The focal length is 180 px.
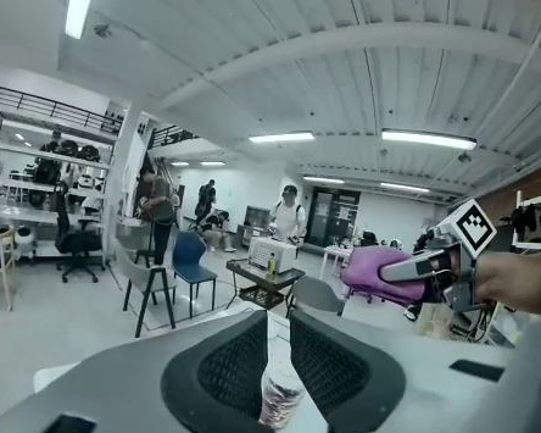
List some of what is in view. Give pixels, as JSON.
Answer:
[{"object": "drink container", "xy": [279, 394]}]

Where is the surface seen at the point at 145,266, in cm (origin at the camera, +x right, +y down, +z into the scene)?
(-130.7, 51.4, 169.1)

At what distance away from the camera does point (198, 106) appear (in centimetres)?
330.5

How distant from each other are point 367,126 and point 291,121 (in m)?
1.412

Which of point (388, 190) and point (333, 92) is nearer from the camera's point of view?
point (333, 92)

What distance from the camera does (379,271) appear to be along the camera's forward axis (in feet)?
0.817

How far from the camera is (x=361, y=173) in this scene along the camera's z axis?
5.104 m

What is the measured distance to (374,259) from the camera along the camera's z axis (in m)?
0.258

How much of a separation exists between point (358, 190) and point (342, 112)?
3374 mm

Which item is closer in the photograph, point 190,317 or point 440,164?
point 190,317

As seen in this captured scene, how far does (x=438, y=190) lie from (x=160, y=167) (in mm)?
9239

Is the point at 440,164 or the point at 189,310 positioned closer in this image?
the point at 189,310

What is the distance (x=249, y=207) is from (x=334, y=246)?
2826 mm

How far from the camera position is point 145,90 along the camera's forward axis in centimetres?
272.0

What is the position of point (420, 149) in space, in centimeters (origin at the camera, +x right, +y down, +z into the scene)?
(291.8, -133.5, 286.8)

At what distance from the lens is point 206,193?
4.965 m

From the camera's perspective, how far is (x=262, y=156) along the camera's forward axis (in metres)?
5.434

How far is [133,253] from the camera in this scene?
5.093ft
